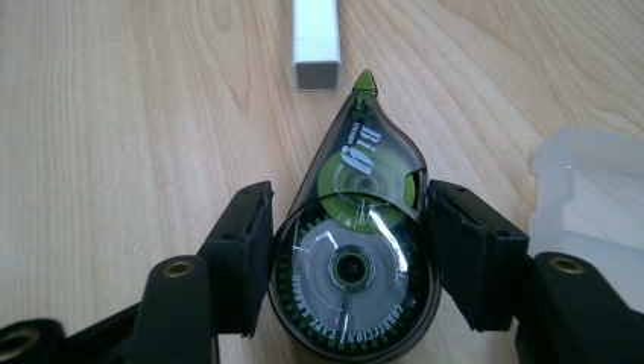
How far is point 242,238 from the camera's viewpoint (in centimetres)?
6.8

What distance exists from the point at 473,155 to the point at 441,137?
1.5 cm

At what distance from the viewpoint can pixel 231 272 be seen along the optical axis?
0.224 feet

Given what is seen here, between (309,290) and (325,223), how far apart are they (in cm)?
1.7

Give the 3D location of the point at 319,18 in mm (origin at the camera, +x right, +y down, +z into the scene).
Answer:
(-1, -68, 138)

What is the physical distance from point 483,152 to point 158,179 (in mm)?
134

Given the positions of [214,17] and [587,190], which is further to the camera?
[214,17]

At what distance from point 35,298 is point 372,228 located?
0.12 meters

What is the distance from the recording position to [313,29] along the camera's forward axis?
136mm

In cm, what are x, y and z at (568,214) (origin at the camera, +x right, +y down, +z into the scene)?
(9.7, 1.3, 12.8)

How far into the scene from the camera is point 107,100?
0.15m

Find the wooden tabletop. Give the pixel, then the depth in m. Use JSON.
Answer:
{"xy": [114, 114], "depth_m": 0.143}

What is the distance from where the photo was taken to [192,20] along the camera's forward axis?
0.16 m

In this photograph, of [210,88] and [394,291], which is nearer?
[394,291]

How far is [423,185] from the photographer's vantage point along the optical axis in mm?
93

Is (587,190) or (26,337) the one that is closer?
(26,337)

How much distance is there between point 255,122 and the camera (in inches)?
5.61

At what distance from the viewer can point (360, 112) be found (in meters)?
0.10
